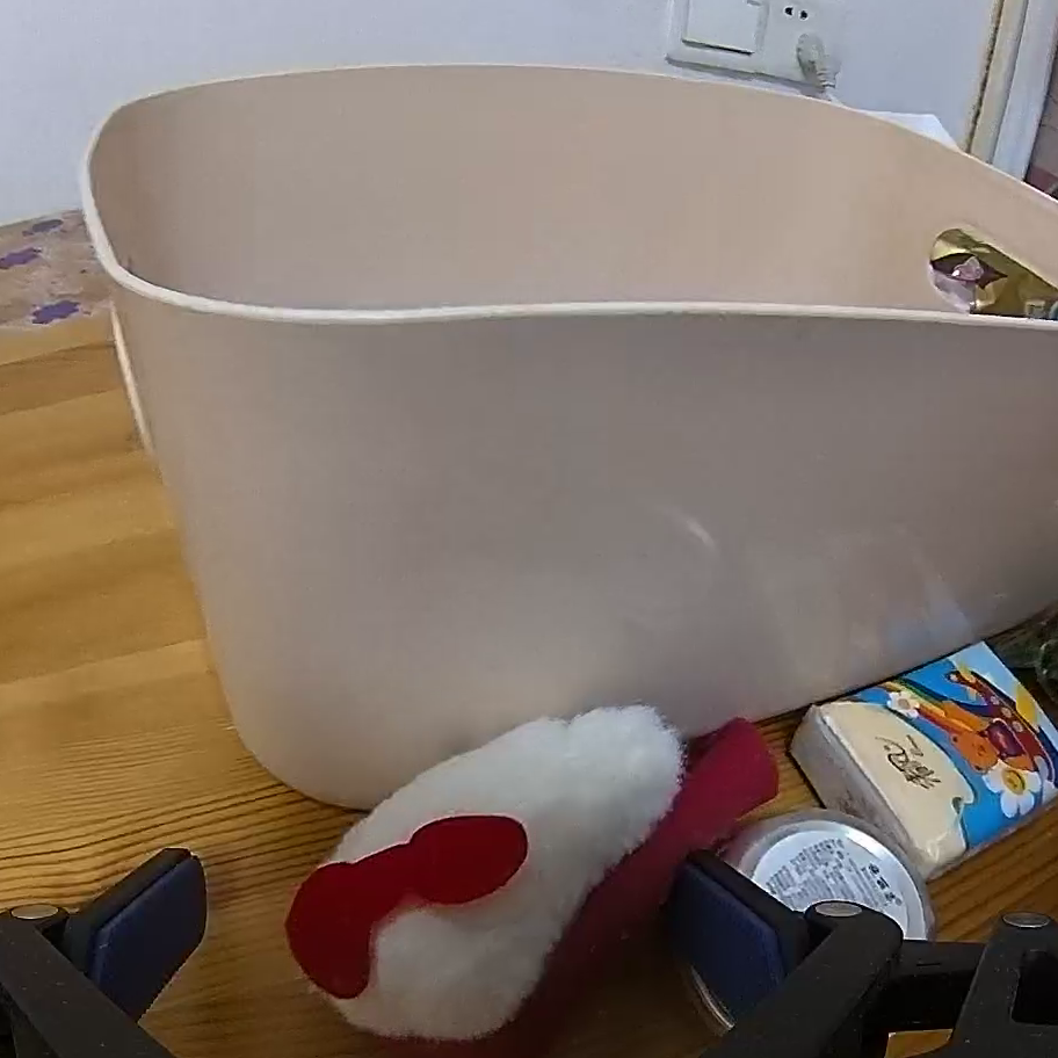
quick one: in the image, would the red-and-white plush toy go down or up to get to the beige bin at (541, 390)? Up
Would the red-and-white plush toy be narrow enough for fingers opened to 8.9 cm? Return a boolean. True
